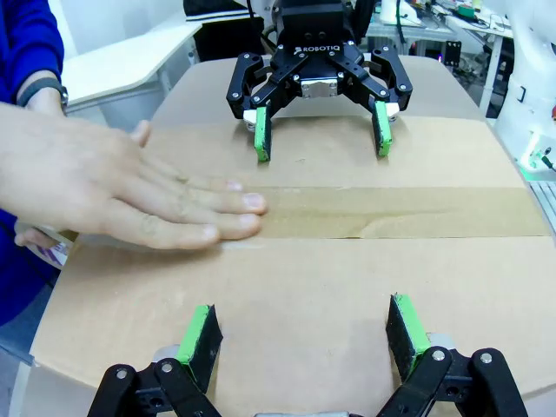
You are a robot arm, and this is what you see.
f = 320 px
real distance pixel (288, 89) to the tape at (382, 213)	5.8 inches
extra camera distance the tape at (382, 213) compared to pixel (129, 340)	1.9 inches
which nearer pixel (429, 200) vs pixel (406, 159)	pixel (429, 200)
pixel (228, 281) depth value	7.0 inches
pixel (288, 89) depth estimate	10.9 inches
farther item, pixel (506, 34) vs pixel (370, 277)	pixel (506, 34)
